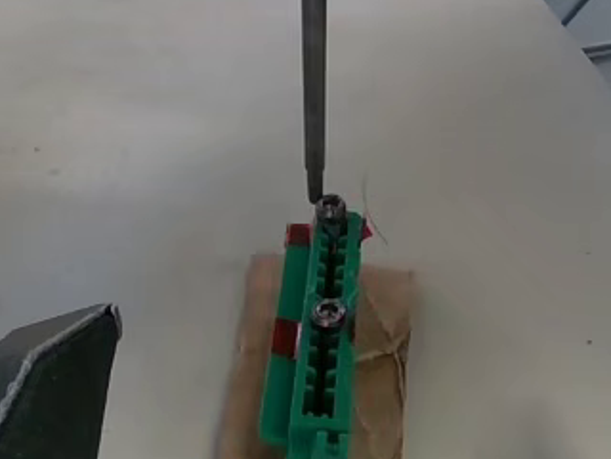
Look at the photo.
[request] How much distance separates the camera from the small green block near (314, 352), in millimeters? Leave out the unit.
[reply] 107
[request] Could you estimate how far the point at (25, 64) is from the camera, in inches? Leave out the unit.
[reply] 7.1
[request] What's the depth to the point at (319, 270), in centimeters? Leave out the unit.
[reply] 11.5
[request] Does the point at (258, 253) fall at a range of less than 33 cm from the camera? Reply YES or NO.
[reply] YES
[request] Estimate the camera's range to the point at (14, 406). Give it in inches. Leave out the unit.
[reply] 2.8
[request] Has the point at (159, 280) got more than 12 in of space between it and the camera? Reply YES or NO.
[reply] NO
